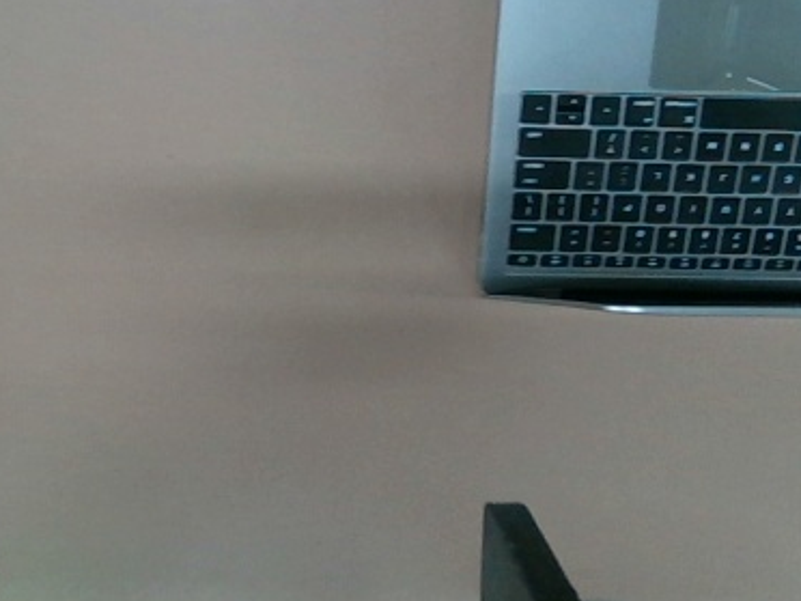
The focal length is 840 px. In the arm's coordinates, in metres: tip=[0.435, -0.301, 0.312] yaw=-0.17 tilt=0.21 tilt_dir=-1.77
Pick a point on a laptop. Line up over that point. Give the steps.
Laptop: pixel (733, 102)
Spot straight below the gripper: (276, 146)
Gap right in the image ~ 0.250 m
Gap up in the image ~ 0.021 m
Image right, in the arm's axes = (cos(yaw), sin(yaw)) = (cos(-0.17), sin(-0.17)) = (0.986, -0.169)
Image up, in the arm's axes = (-sin(yaw), cos(yaw)) = (0.169, 0.986)
Move = gap right * image right + gap up * image up = 0.250 * (0.986, -0.169) + 0.021 * (0.169, 0.986) = (0.250, -0.022) m
Goal = tip + move = (0.435, -0.301) + (0.250, -0.022) = (0.685, -0.323) m
Distance to move = sqrt(0.250**2 + (-0.022)**2) = 0.251 m
Lined up before the move (within 0.02 m)? 0.251 >= 0.02, so no
